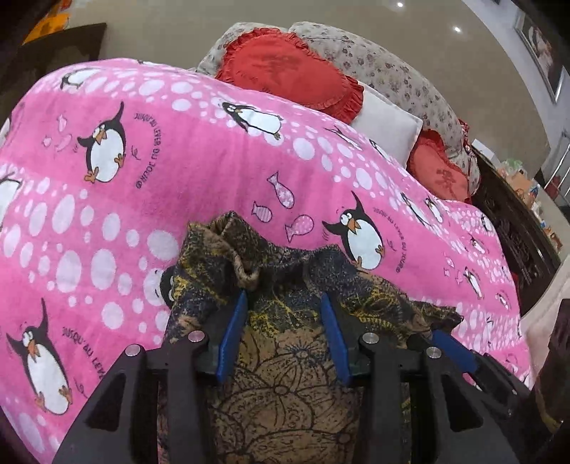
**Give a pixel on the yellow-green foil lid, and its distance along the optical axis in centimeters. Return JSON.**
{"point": null, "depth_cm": null}

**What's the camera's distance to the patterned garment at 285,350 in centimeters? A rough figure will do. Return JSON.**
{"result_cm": 10}

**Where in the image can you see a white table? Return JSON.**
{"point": null}

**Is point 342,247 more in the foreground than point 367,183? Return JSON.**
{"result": true}

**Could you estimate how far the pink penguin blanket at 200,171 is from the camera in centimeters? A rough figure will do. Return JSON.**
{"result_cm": 11}

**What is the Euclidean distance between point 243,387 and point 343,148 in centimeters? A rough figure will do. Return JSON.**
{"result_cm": 20}

